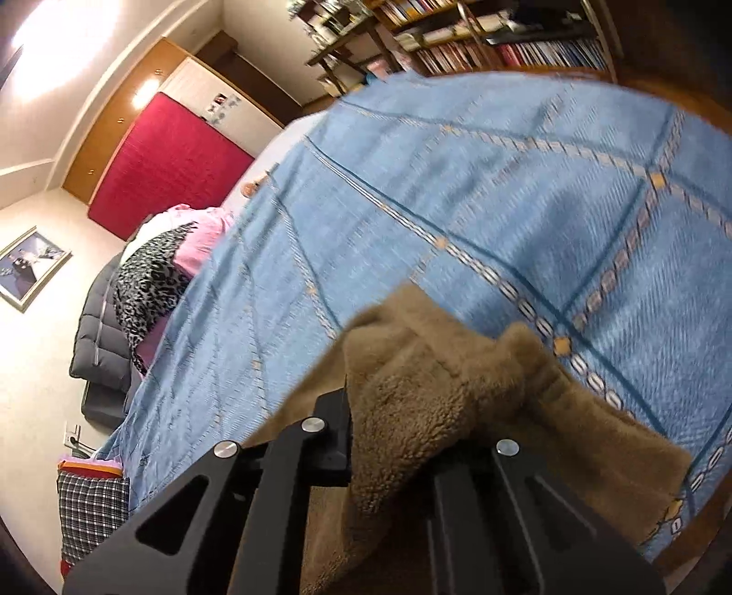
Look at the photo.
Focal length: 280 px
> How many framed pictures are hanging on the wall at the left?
There is one framed picture on that wall.
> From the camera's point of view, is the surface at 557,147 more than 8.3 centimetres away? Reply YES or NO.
YES
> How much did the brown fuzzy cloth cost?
The photo doesn't show a price, so I can't tell what it cost.
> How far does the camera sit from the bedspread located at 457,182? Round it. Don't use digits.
Twenty-four centimetres
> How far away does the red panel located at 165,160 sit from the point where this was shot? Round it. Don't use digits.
Two hundred forty-three centimetres
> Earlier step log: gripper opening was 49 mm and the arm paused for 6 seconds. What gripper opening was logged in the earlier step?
49 mm
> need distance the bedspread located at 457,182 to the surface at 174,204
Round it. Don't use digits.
Three hundred sixty-two centimetres
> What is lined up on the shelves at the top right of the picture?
Those look like rows of books.
